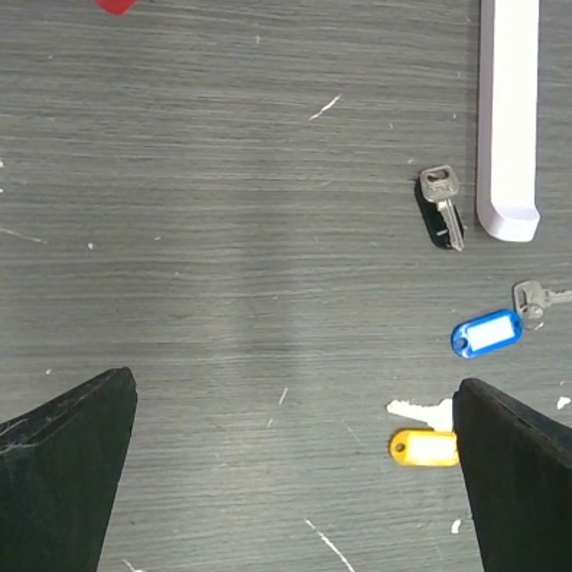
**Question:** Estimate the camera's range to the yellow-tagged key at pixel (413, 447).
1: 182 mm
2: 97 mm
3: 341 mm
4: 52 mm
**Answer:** 3

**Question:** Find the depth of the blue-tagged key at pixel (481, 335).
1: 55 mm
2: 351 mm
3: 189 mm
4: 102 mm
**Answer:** 2

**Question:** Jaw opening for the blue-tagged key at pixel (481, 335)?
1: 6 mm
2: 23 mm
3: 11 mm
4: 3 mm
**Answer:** 2

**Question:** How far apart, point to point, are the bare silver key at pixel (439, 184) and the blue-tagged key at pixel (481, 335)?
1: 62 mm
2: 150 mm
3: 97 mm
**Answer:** 3

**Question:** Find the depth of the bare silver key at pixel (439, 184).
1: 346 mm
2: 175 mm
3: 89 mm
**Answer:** 1

